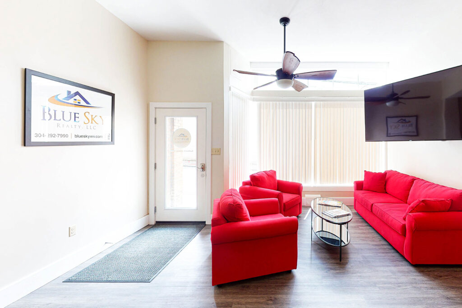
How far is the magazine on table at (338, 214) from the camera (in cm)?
267.8
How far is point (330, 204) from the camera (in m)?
3.130
